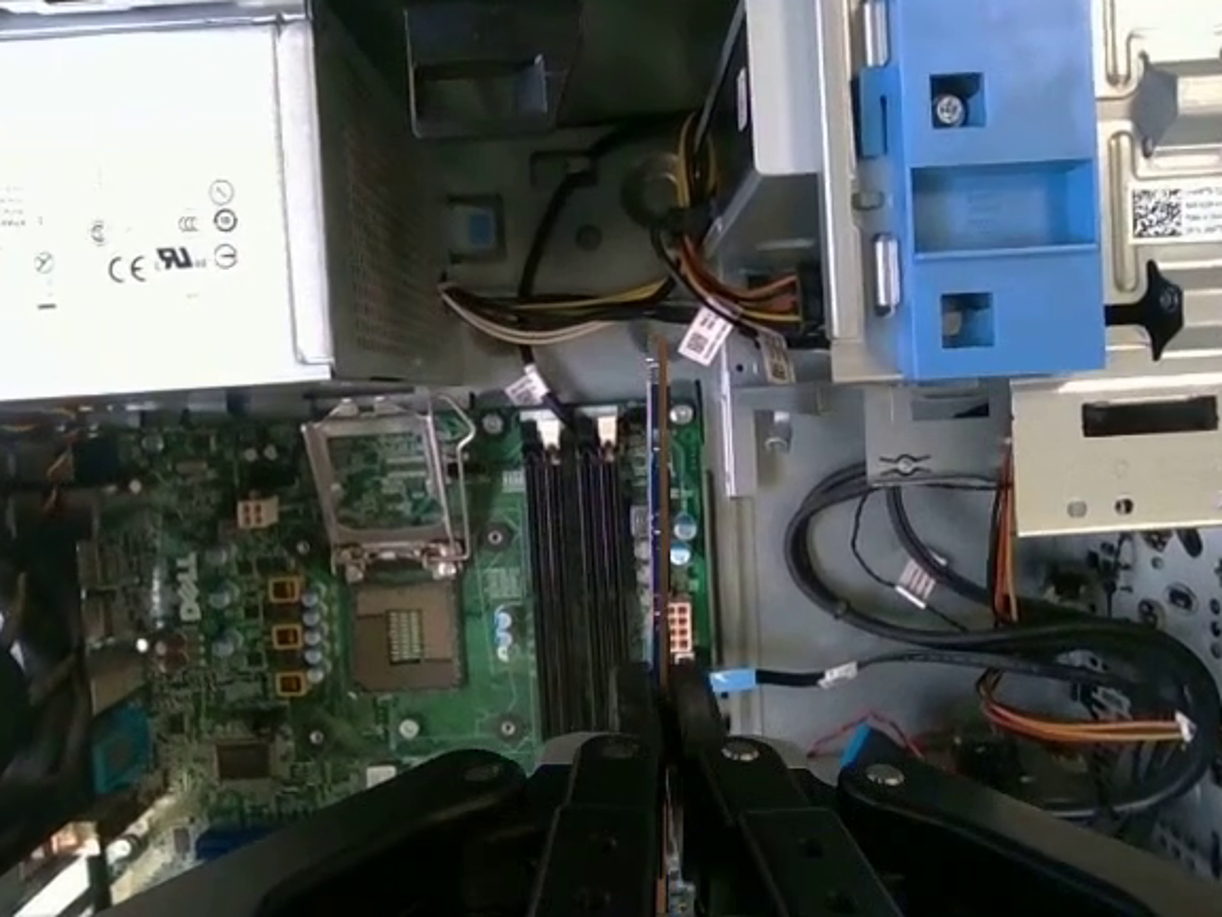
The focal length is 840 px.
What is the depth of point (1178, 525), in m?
0.18
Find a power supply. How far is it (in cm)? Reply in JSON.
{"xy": [113, 230], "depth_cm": 17.8}
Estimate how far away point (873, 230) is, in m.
0.17
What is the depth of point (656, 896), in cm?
8.2
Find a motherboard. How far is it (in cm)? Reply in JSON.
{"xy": [175, 589], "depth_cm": 32.6}
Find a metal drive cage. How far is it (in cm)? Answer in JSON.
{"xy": [1189, 209], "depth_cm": 17.4}
